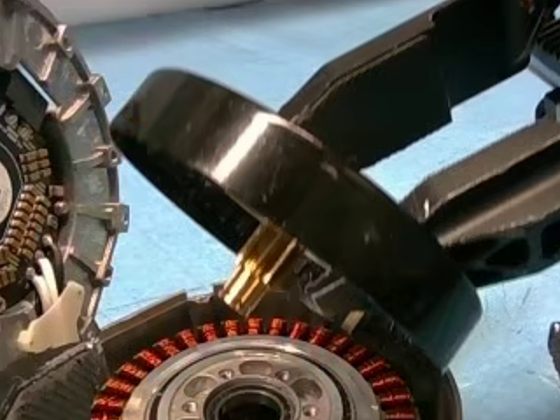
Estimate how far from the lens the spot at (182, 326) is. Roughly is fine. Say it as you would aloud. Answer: One hundred eighty-two millimetres.
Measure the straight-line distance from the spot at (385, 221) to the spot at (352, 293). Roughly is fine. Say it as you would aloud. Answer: Eleven millimetres.
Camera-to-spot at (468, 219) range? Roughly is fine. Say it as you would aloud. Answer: One hundred ten millimetres.
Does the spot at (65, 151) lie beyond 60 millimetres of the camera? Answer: Yes.
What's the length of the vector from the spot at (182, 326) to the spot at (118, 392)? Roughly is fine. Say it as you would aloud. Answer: Thirty millimetres.
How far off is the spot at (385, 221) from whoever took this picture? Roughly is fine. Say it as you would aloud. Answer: Ninety-seven millimetres.
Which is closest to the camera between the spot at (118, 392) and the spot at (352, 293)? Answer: The spot at (352, 293).
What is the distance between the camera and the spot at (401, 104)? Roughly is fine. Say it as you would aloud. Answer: One hundred fifty-four millimetres.
